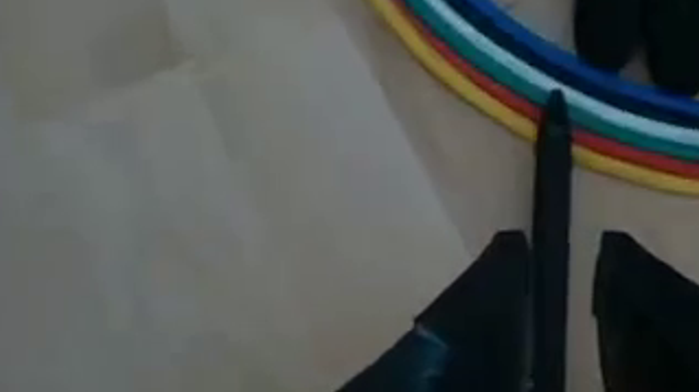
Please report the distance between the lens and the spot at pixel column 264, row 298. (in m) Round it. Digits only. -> 0.19
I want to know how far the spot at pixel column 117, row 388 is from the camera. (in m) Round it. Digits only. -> 0.18
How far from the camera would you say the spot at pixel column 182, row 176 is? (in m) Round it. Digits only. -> 0.19
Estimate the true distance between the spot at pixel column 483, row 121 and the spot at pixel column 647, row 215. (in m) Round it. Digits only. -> 0.05
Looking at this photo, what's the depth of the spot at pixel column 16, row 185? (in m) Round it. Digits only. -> 0.20
